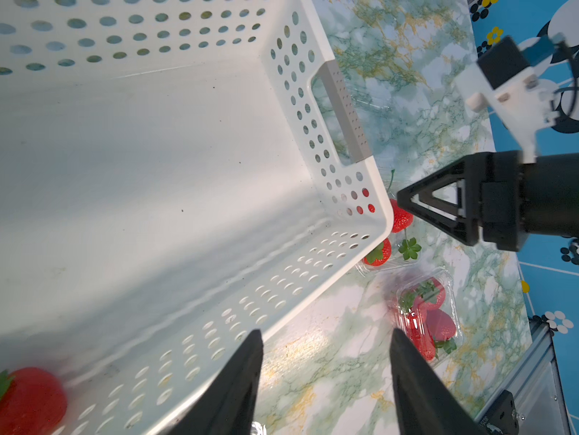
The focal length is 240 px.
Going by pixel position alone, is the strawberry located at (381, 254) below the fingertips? no
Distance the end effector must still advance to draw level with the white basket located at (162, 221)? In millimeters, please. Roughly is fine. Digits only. 108
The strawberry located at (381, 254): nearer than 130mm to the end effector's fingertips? no
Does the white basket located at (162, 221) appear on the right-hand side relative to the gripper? no
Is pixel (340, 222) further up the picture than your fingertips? yes
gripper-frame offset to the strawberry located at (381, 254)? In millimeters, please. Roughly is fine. 71 right, 87 down, 166 forward
